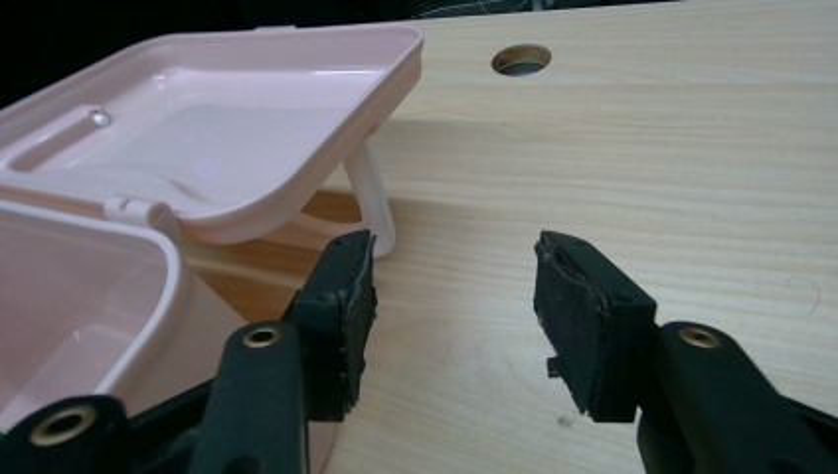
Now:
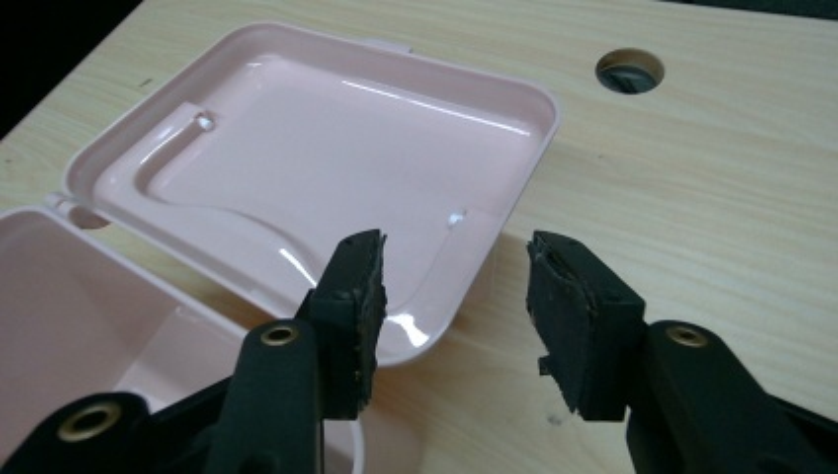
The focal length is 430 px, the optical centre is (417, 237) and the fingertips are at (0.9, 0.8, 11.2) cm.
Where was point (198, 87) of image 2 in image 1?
[98, 94]
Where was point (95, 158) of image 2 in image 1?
out of view
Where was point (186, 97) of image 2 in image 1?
[83, 101]
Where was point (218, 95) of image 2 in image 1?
[119, 100]
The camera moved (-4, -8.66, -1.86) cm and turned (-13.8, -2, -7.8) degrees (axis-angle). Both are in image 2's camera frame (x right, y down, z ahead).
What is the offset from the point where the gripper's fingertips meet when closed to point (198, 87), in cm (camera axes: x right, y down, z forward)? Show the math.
In image 1: (98, 94)
Lens distortion: small
Corrected for the turn = (98, 94) rotated by (13.8, 2, 7.8) degrees = (112, -76)
Disparity in y = -76 - 87 = -163 px
Pixels from centre = -76 - 237 = -313 px
Depth = (focal length * move down - pixels from centre * move ahead) / disparity = (430 * (-8.66) - (-313) * (-1.86)) / (-163) = (-3723.8 - 582.18) / (-163) = -4305.98 / (-163) = 26.4 cm
Right of the camera = (x - centre x) * depth / focal length = (198 - 417) * 26.4 / 430 = -13.4 cm
Down from the camera = (y - centre y) * depth / focal length = (87 - 237) * 26.4 / 430 = -9.2 cm
Offset = (right, down, depth) - fingertips = (-13.4, -9.2, 26.4) - (0.9, 0.8, 11.2) = (-14.3, -10.0, 15.2) cm
Between the fingers? no
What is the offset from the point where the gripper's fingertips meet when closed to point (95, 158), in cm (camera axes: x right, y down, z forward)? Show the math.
In image 1: out of view, so can't triangulate
Depth by eye ~ 22.4 cm
Right of the camera ~ -16.9 cm
Down from the camera ~ -4.2 cm
Offset = (right, down, depth) - fingertips = (-16.9, -4.2, 22.4) - (0.9, 0.8, 11.2) = (-17.8, -5.0, 11.2) cm
Between the fingers? no
